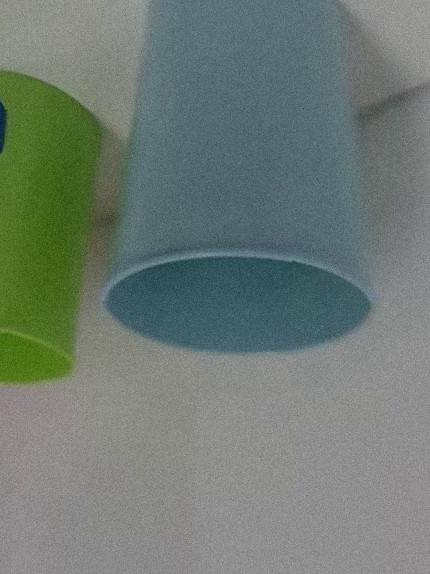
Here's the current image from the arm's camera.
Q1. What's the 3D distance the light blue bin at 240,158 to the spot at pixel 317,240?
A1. 6.0 cm

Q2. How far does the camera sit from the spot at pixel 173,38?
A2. 37.2 cm

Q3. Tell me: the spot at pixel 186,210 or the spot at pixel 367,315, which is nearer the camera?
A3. the spot at pixel 186,210

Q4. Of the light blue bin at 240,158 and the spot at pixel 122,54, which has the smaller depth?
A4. the light blue bin at 240,158

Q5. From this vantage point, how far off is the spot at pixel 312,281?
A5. 41.2 cm

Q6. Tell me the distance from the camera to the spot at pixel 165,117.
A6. 34.5 cm

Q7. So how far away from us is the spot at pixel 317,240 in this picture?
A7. 29.8 cm

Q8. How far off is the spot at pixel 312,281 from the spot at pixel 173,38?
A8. 18.3 cm

